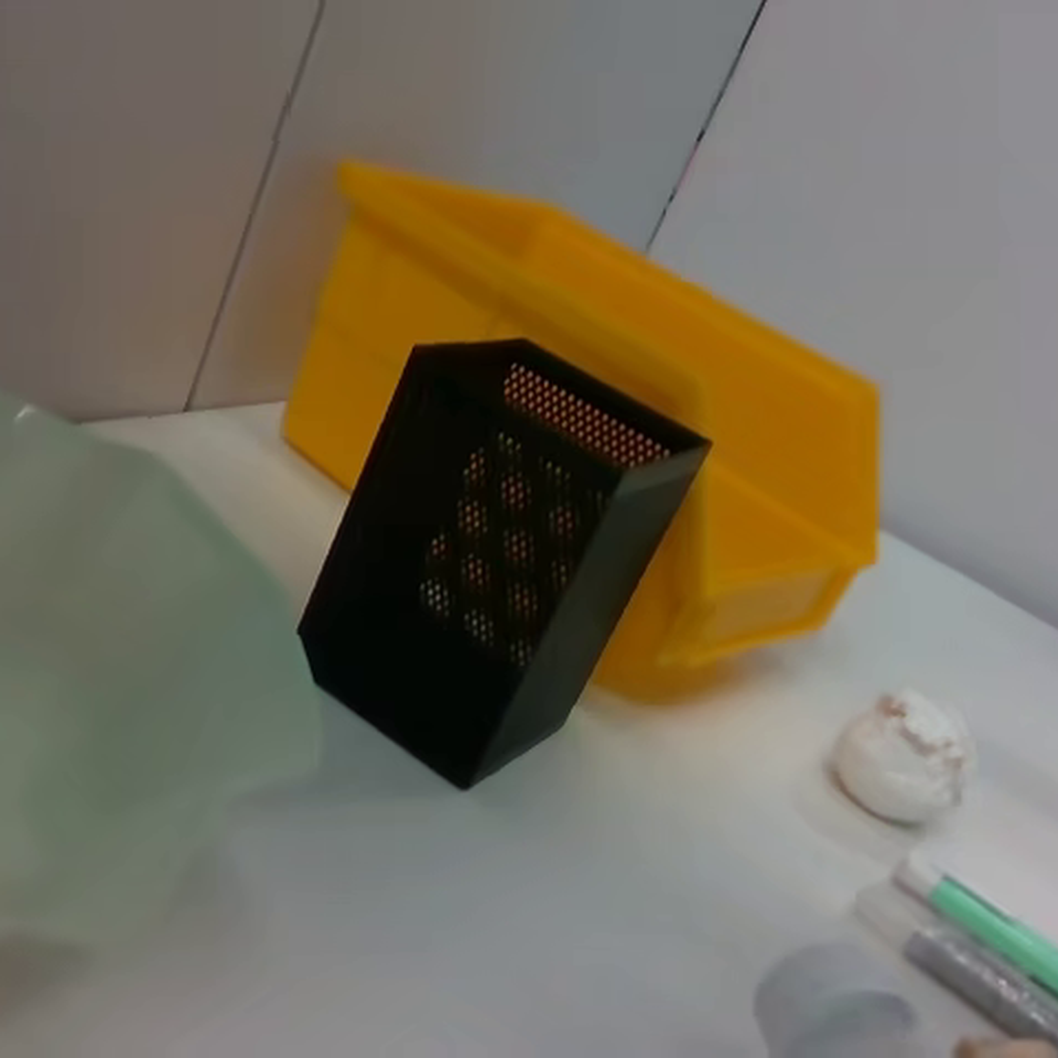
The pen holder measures 9.2 cm across.
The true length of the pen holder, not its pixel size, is 12.9 cm.
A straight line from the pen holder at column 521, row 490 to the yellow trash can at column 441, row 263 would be 15.8 cm long.
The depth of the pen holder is 36.3 cm.
